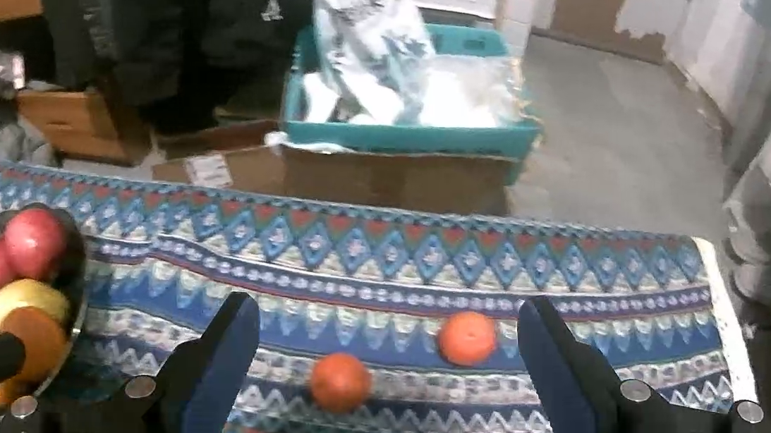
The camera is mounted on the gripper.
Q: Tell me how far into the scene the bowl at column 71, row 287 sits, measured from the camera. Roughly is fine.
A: 35 cm
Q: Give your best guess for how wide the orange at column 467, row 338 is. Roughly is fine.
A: 5 cm
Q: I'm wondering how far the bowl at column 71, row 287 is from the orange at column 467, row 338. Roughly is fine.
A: 38 cm
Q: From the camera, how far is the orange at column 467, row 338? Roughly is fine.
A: 33 cm
